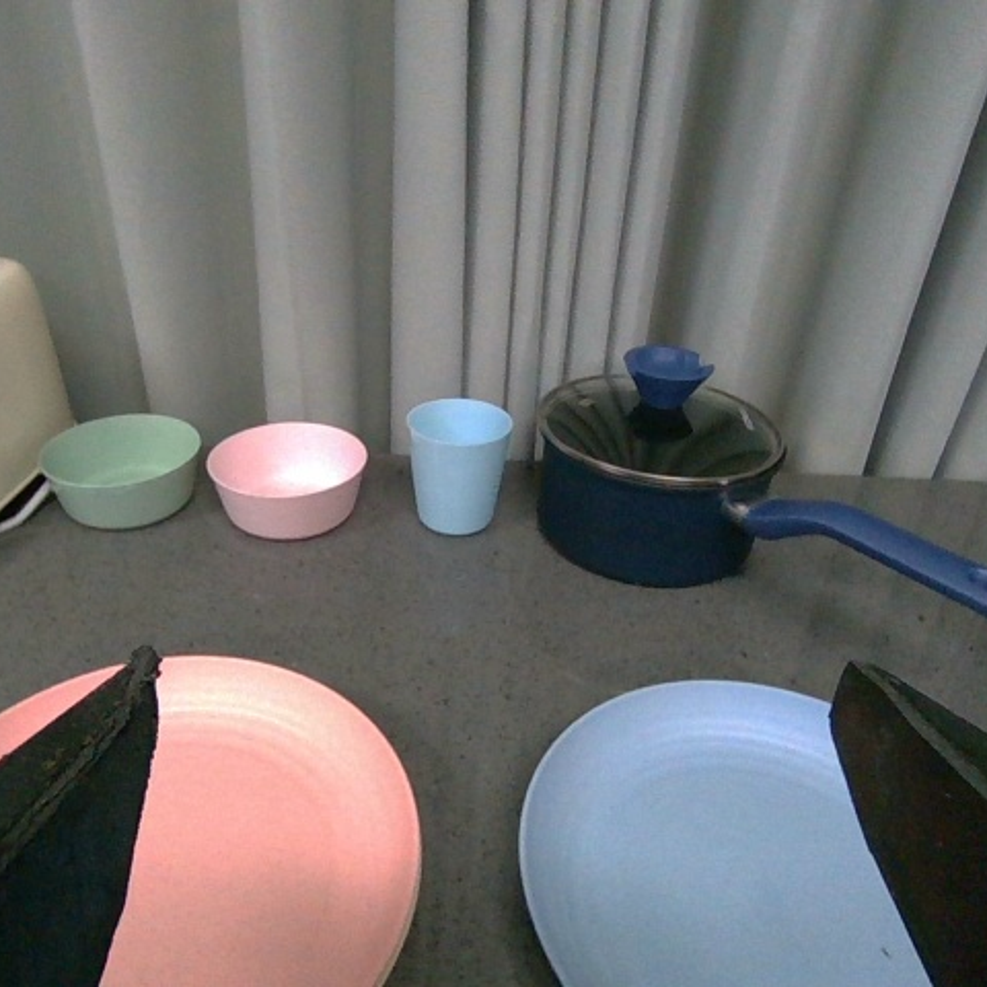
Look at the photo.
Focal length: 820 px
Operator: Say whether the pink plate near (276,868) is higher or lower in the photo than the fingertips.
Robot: lower
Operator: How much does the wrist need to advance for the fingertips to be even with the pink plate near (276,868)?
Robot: about 5.9 in
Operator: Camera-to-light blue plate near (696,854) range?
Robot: about 14.6 in
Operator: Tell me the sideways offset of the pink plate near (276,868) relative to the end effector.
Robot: left by 2.8 in
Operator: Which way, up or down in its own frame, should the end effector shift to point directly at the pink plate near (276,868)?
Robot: down
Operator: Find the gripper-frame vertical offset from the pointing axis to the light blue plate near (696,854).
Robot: down by 10.0 in
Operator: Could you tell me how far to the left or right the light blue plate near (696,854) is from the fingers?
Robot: right by 4.6 in
